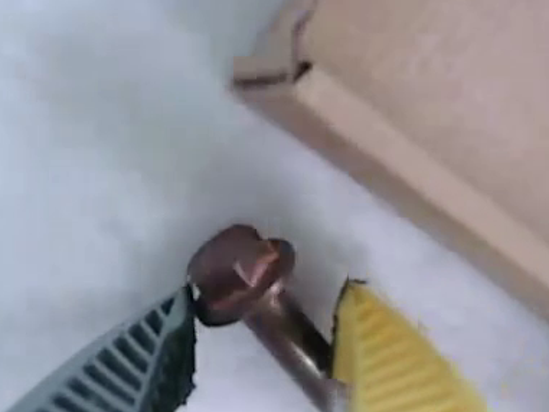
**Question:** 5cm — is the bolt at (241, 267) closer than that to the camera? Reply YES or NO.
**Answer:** NO

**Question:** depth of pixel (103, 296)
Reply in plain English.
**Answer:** The distance between the lens and pixel (103, 296) is 12.8cm.

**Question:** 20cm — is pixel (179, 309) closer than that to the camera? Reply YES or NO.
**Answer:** YES

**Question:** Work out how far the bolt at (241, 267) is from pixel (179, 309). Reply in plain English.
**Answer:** Taking depth into account, the bolt at (241, 267) and pixel (179, 309) are 1.4cm apart.

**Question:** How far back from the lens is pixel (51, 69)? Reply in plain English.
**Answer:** The picture puts pixel (51, 69) at a depth of 11.8cm.

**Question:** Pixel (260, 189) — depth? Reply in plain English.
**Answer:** The camera is separated from pixel (260, 189) by 13.1cm.

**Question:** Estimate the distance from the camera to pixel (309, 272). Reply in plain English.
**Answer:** From where the picture was taken, pixel (309, 272) is about 13.7cm away.

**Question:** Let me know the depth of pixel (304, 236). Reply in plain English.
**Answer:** From the viewpoint of this photo, pixel (304, 236) is 13.5cm away.

